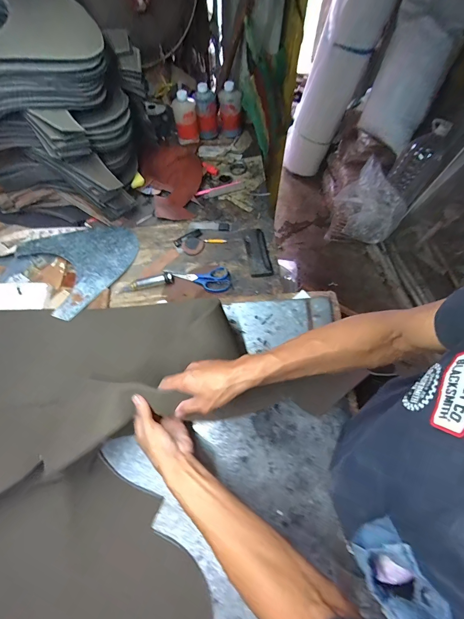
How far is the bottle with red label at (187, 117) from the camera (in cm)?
93.7
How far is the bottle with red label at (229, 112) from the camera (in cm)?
95.7
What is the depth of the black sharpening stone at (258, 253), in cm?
74.8
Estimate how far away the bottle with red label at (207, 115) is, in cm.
95.3
